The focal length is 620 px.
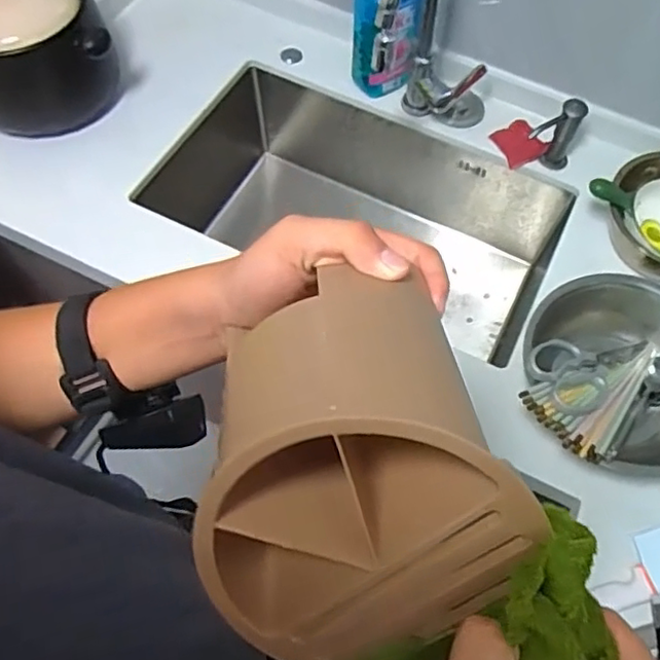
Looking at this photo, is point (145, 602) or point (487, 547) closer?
point (487, 547)

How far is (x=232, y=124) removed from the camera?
47.56 inches

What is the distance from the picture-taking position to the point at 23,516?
0.984 ft

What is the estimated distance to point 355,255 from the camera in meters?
0.296

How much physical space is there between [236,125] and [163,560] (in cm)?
98.7

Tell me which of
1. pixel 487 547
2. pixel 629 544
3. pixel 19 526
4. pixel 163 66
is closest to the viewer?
pixel 487 547

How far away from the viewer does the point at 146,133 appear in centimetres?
133.6

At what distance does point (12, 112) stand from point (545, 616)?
3.208 ft

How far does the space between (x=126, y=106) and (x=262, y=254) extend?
115.2 cm

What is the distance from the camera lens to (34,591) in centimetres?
27.7

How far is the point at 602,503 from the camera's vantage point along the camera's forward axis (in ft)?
2.397

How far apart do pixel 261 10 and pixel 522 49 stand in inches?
18.78

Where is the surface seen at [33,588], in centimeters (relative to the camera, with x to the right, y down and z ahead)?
(-12.6, 11.1, 27.7)

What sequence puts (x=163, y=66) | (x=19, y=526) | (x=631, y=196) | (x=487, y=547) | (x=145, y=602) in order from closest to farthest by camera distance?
(x=487, y=547) < (x=19, y=526) < (x=145, y=602) < (x=631, y=196) < (x=163, y=66)

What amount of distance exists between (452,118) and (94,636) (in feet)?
3.007

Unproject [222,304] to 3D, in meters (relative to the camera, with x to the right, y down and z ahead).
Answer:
(-0.057, -0.014, 0.337)

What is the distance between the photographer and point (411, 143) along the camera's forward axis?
1074mm

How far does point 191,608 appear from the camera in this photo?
0.380 meters

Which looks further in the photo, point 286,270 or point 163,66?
point 163,66

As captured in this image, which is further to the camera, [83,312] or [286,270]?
[83,312]

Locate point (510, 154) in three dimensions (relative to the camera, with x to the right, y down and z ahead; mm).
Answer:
(294, -285, 983)

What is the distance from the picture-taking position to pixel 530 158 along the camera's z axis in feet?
3.181

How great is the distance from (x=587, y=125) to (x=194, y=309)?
86.8cm
